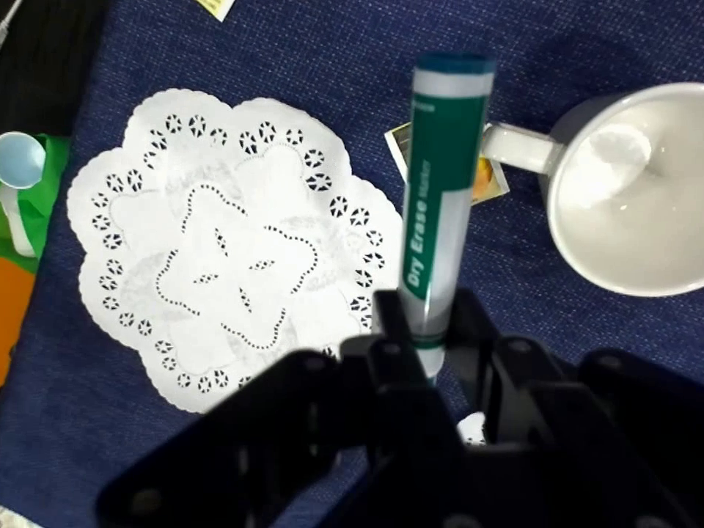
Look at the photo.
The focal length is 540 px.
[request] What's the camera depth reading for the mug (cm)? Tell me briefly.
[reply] Depth: 28.8 centimeters.
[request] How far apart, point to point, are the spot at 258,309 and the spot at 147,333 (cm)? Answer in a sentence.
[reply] That's roughly 9.2 centimeters.
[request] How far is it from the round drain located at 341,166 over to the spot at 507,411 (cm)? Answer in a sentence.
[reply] I can't find the round drain in this picture.
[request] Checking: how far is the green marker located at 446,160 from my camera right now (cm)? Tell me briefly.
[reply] Maybe 13.4 centimeters.
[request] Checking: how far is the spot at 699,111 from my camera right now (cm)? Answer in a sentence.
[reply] The spot at 699,111 sits about 24.8 centimeters away.
